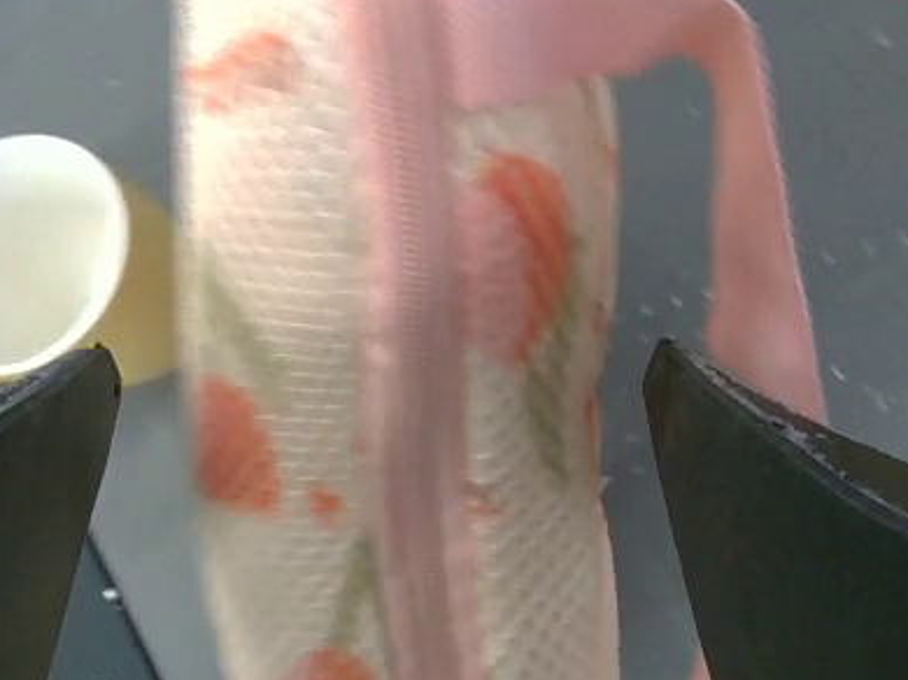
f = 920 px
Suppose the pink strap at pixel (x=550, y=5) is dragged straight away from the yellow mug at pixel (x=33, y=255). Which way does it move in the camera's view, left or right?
right
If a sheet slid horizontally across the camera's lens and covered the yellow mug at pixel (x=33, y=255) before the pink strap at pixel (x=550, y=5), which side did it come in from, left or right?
left
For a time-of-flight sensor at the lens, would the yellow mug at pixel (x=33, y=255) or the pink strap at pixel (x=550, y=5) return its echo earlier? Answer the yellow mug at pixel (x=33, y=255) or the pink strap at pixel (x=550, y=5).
the pink strap
